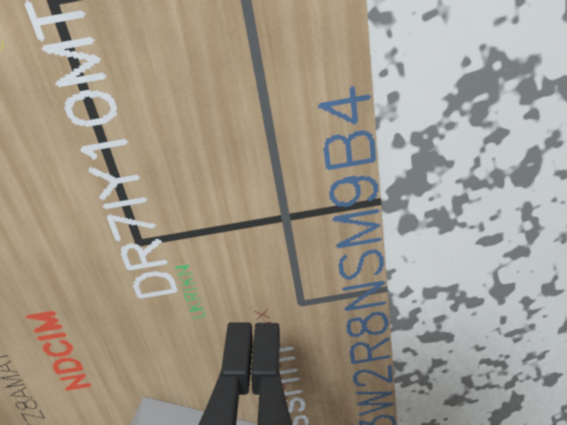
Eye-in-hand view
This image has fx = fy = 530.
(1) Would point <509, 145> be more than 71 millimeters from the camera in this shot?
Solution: yes
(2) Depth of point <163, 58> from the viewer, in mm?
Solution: Estimated at 140 millimeters.
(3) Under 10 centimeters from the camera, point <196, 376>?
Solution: no
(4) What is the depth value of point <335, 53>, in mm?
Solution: Somewhere near 143 millimeters.
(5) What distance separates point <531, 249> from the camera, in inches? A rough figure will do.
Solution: 7 inches, roughly.
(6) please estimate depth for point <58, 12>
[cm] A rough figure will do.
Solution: 13 centimeters or so.
